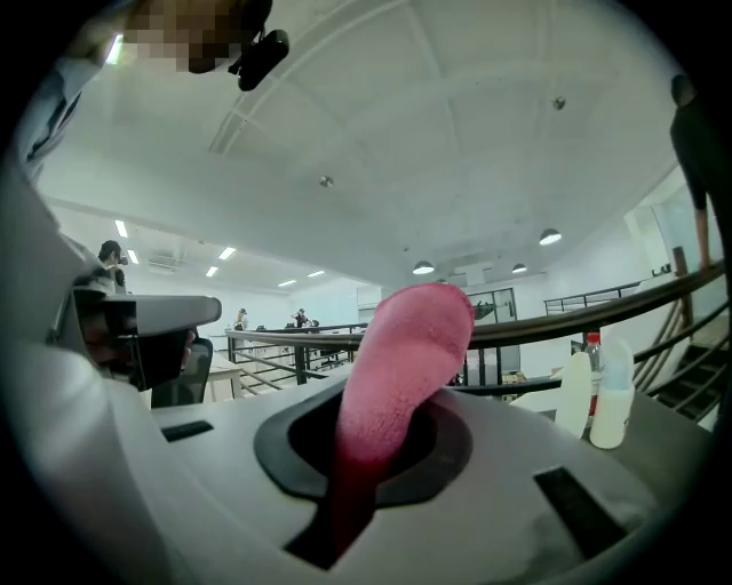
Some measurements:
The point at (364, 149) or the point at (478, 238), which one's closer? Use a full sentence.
Between the point at (478, 238) and the point at (364, 149), the one that comes first in depth is the point at (364, 149).

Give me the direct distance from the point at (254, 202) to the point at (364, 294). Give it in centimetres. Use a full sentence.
The point at (364, 294) lies at a distance from the point at (254, 202) of about 474 cm.

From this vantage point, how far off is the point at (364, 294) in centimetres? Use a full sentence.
Relative to the camera, the point at (364, 294) sits at a depth of 639 cm.

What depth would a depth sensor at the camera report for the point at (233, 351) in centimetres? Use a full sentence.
The depth of the point at (233, 351) is 169 cm.

